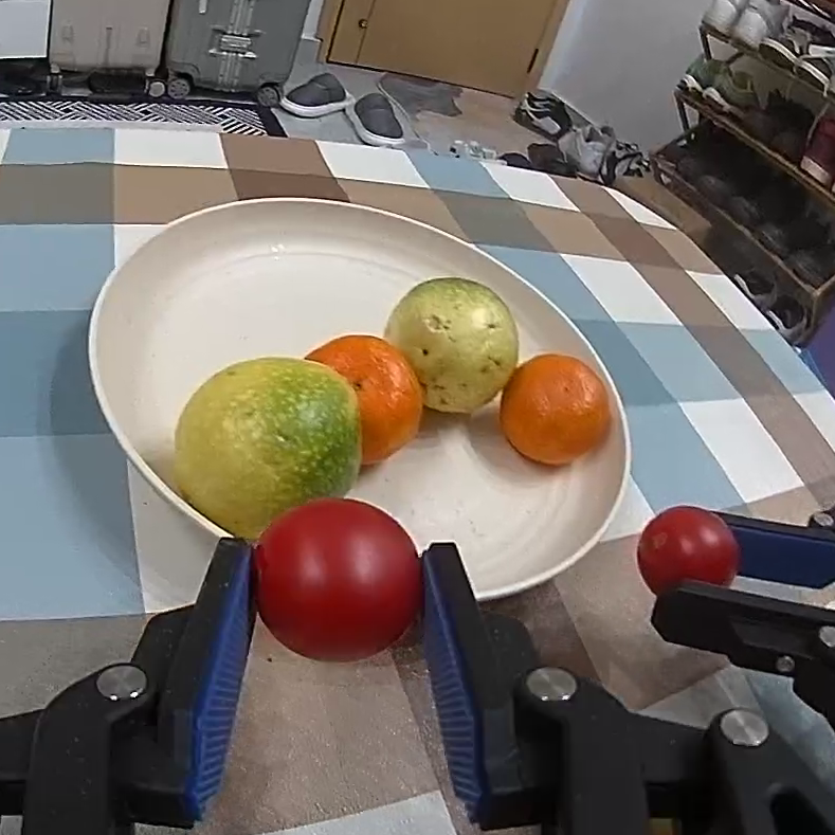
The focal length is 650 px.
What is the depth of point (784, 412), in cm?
33.0
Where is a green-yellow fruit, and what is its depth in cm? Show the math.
Location: (269, 436)
Endpoints: (177, 485), (355, 396)
Size in pixels = sqrt((355 - 177)**2 + (485 - 396)**2) = 199 px
Real size ~ 5.1 cm
Distance = focal length * real size / size in pixels = 650 * 5.1 / 199 = 16.7 cm
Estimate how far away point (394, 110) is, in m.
1.756
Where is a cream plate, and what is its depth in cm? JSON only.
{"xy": [251, 278], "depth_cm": 27.0}
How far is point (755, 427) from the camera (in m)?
0.308
